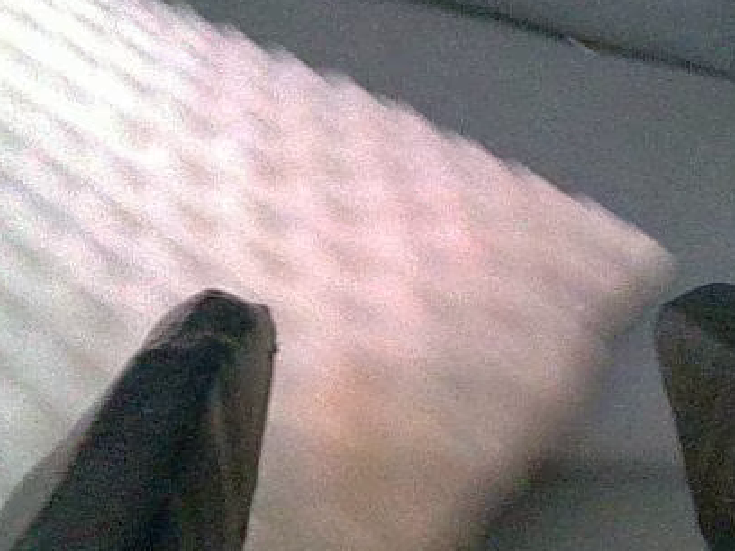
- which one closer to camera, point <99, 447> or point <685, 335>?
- point <99, 447>
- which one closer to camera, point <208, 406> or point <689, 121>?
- point <208, 406>
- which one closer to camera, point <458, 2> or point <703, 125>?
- point <703, 125>
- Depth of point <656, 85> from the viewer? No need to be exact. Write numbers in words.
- sixteen inches
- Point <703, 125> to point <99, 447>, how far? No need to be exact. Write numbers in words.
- fifteen inches
